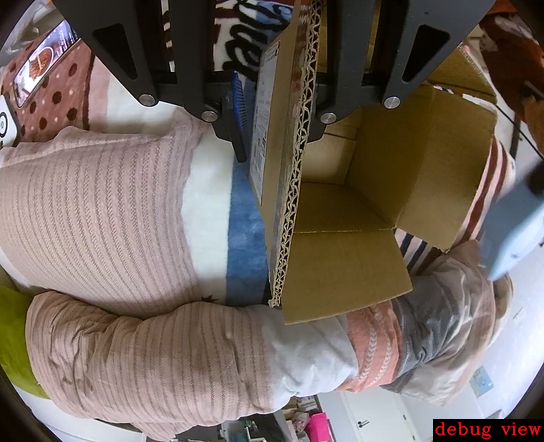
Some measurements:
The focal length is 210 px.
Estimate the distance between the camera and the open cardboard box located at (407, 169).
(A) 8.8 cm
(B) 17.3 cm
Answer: (B)
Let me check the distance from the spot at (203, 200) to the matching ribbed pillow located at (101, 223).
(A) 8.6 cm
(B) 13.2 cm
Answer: (B)
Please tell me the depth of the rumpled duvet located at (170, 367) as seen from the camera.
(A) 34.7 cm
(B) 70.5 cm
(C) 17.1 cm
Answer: (C)
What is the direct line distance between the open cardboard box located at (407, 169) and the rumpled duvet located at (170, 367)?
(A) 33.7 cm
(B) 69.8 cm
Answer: (A)
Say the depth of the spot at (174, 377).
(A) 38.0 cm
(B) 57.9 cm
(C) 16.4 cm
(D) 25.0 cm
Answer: (C)
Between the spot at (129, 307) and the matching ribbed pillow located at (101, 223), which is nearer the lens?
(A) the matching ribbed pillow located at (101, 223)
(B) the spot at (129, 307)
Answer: (A)
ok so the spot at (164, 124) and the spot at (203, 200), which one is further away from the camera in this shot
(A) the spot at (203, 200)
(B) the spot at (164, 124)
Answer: (A)
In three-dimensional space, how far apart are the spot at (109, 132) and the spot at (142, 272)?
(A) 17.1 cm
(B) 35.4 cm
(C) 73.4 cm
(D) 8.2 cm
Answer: (A)
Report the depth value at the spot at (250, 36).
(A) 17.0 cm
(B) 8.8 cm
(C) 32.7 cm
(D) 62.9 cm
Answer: (A)
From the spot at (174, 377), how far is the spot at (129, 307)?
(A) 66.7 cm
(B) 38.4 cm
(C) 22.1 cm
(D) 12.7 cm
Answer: (D)
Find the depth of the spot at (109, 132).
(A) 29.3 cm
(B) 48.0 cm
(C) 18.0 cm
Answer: (C)
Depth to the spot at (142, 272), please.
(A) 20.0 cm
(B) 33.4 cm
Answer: (A)
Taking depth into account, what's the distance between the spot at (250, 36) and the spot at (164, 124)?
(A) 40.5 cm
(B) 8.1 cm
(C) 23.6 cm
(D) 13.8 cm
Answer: (D)
